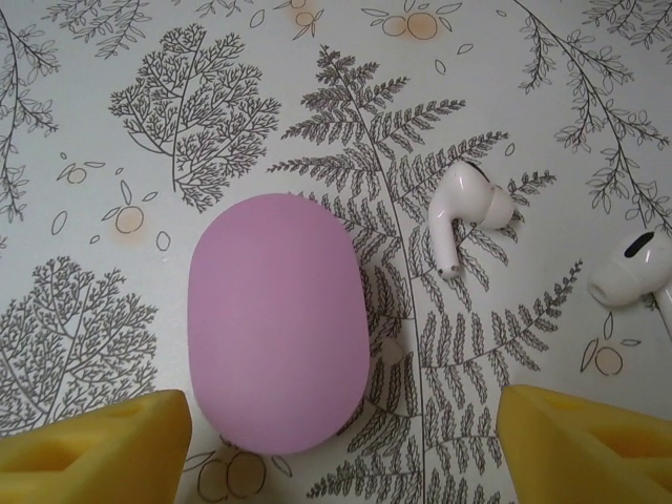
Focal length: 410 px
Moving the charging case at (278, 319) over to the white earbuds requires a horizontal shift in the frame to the right.
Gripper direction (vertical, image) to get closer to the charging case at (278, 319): up.
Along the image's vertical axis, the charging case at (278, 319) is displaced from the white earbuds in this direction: down.
